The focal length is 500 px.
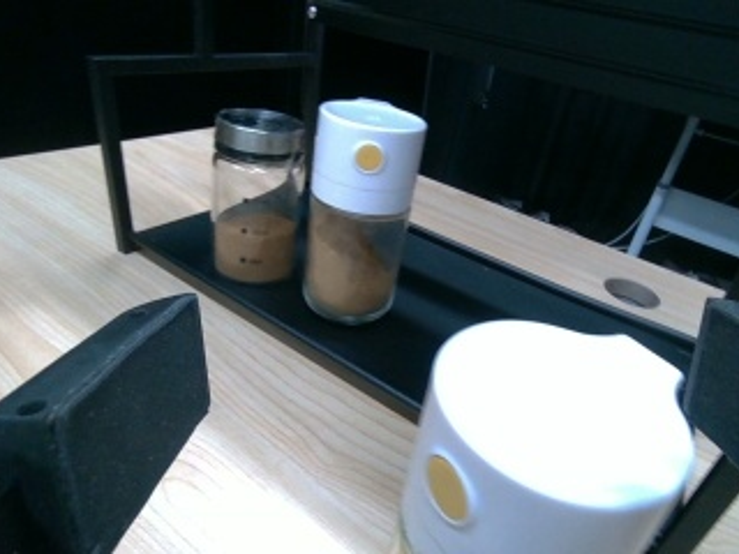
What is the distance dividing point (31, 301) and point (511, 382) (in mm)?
298

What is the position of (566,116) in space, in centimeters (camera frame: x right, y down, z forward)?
(84.7, -68.8, 209.6)

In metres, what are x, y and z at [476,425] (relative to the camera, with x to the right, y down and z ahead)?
(0.020, 0.028, 0.093)

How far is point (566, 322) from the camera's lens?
33.2 centimetres

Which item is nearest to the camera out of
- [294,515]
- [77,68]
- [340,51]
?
[294,515]

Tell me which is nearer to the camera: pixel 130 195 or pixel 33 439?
pixel 33 439

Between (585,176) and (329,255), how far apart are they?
2109mm

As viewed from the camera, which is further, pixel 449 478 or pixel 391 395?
pixel 391 395

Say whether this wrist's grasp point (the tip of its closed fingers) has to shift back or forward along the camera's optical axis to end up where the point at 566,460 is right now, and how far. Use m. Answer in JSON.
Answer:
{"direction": "back", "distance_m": 0.024}

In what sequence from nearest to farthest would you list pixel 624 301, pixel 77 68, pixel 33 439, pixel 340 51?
pixel 33 439 < pixel 624 301 < pixel 77 68 < pixel 340 51

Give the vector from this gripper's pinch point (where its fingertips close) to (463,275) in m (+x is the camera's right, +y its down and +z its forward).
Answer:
(0.054, -0.008, 0.259)

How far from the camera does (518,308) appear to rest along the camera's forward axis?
1.109 ft

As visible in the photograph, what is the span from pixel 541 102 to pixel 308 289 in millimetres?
2151

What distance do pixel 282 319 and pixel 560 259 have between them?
27.3 cm

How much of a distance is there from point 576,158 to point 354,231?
2113mm

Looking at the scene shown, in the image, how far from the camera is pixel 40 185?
43.3 centimetres

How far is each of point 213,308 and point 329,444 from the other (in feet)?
0.416

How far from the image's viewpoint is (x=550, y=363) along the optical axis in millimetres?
112

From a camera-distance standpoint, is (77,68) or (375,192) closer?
(375,192)

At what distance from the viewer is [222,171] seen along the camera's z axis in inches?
11.60

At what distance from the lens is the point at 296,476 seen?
22.1cm

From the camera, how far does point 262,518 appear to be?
0.668 feet

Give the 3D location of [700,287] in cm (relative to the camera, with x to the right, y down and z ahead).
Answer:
(30.5, 0.9, 44.1)

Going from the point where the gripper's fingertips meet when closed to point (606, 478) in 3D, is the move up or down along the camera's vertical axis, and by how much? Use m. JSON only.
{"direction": "down", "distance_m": 0.029}

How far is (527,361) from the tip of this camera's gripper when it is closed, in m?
0.024

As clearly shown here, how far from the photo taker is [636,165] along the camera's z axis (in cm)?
197.4

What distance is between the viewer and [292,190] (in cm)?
30.5
